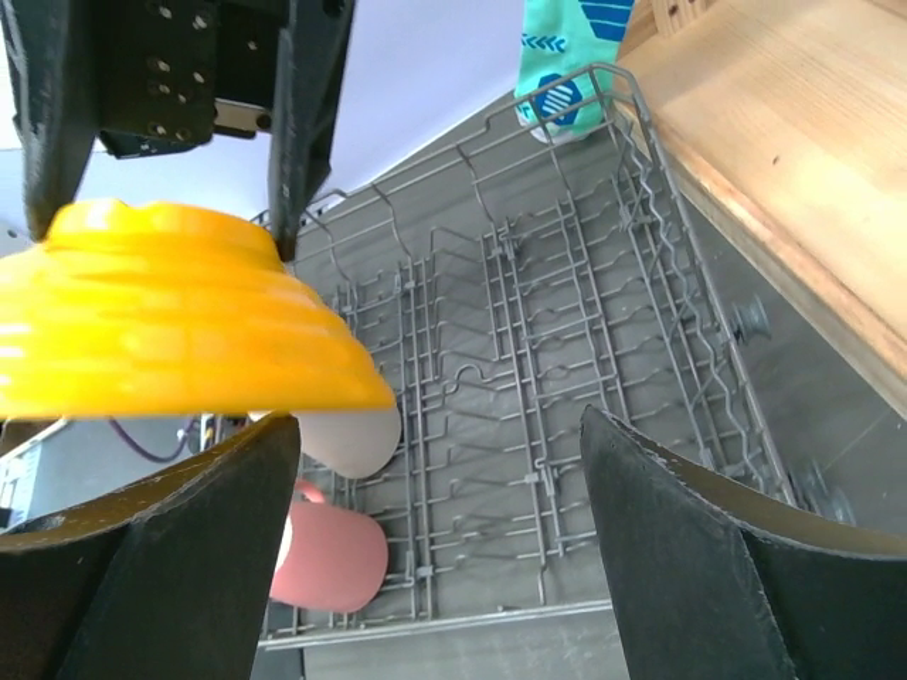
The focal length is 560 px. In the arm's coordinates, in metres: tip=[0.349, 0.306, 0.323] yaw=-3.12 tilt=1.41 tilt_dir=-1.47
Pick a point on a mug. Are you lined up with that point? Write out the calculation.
Mug: at (332, 558)
Going straight down, the gripper lands at: (635, 568)
Gap right in the picture ≈ -0.210 m
Gap up in the picture ≈ 0.012 m
Picture right, in the arm's axes = (cos(yaw), sin(yaw)) = (cos(-3.12), sin(-3.12)) = (-1.000, -0.022)
Picture up, in the arm's axes = (-sin(yaw), cos(yaw)) = (0.022, -1.000)
Move = gap right · picture right + gap up · picture up = -0.210 · (-1.000, -0.022) + 0.012 · (0.022, -1.000) = (0.210, -0.007) m
Goal = tip + move = (0.349, 0.306) + (0.210, -0.007) = (0.559, 0.299) m
Length of the move = √(0.210² + (-0.007)²) = 0.210 m
Lined up (within 0.02 m)? 0.210 ≥ 0.02, so no
